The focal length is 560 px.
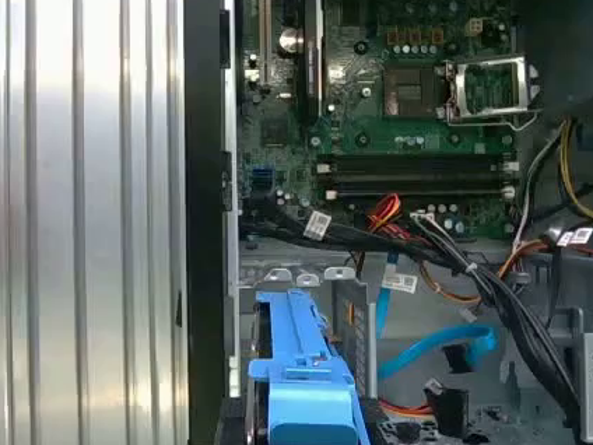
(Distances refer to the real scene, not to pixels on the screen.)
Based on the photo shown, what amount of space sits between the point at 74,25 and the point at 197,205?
0.268 meters

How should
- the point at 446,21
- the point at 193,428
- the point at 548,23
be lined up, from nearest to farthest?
the point at 193,428, the point at 548,23, the point at 446,21

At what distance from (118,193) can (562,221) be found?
37.0cm

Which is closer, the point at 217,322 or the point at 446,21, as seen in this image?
the point at 217,322

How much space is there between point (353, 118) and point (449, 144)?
82mm

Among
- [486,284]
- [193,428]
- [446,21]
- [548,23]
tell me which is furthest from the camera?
[446,21]

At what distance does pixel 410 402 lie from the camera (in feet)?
1.551

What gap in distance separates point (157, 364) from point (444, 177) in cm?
28.1

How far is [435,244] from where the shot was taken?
15.78 inches

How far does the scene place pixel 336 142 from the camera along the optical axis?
0.449 m

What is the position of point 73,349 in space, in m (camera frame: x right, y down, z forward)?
(-0.185, 0.105, 0.452)

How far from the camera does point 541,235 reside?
0.446 metres

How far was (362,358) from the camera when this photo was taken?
318 millimetres

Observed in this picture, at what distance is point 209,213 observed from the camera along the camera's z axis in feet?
0.938

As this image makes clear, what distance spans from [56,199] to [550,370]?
38.5 centimetres

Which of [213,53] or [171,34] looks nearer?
[213,53]

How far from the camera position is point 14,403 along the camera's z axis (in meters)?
0.448

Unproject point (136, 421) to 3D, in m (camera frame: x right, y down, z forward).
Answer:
(-0.134, 0.166, 0.458)

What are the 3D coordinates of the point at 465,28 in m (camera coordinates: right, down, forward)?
(0.136, -0.157, 0.455)

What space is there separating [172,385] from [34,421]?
0.120 m

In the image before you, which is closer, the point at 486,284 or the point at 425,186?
the point at 486,284

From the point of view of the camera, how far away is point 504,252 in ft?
1.530

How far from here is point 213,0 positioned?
0.934 ft
